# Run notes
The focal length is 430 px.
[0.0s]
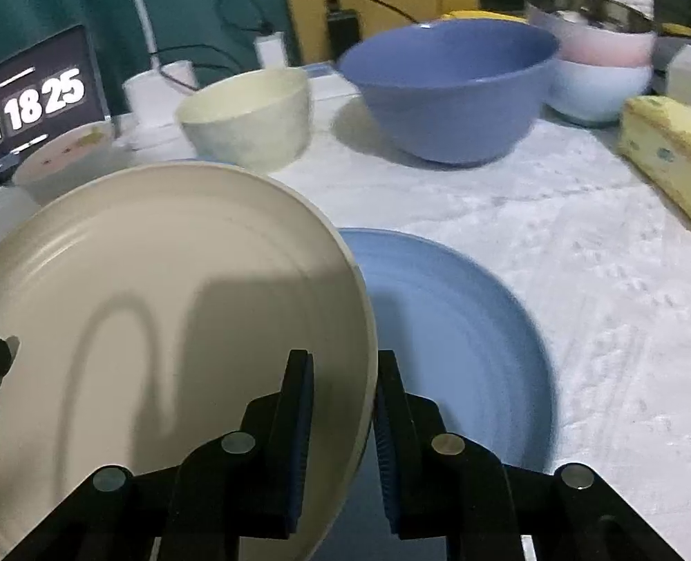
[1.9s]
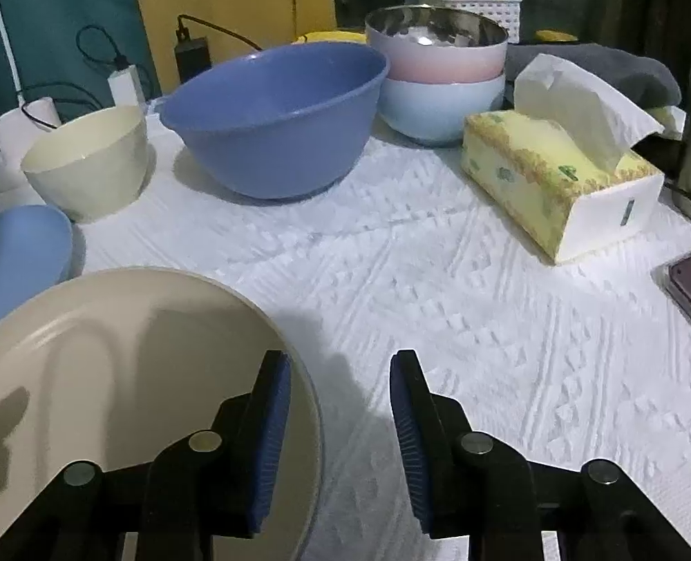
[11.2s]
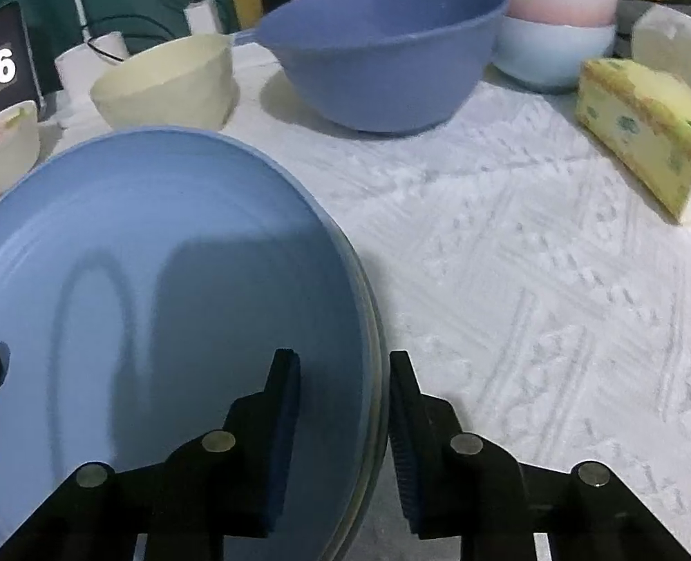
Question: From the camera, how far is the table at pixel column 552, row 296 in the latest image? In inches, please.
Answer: 6.8

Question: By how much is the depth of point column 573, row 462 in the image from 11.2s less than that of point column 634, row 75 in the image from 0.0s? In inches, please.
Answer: 4.9

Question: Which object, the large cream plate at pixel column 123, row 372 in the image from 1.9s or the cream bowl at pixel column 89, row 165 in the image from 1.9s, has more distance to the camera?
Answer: cream bowl

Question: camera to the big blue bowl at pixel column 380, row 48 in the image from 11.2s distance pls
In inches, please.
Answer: 7.2

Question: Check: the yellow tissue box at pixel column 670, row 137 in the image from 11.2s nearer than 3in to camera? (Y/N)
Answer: N.

